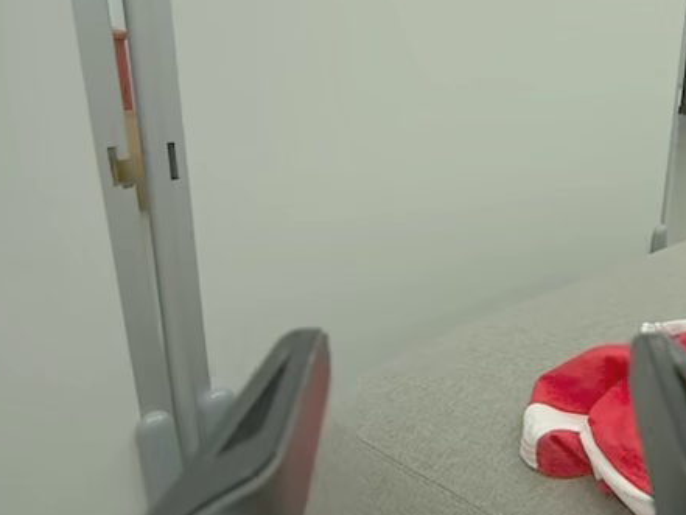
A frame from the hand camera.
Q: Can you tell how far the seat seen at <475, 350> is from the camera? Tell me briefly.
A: From the lens, the seat seen at <475, 350> is about 61 centimetres away.
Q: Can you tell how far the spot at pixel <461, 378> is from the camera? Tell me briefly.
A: From the lens, the spot at pixel <461, 378> is about 57 centimetres away.
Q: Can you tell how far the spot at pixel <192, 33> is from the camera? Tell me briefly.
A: From the lens, the spot at pixel <192, 33> is about 73 centimetres away.
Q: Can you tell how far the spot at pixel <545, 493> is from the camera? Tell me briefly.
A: From the lens, the spot at pixel <545, 493> is about 44 centimetres away.
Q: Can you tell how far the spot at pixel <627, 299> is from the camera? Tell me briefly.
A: From the lens, the spot at pixel <627, 299> is about 67 centimetres away.
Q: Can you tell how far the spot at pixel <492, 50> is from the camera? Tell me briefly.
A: From the lens, the spot at pixel <492, 50> is about 98 centimetres away.
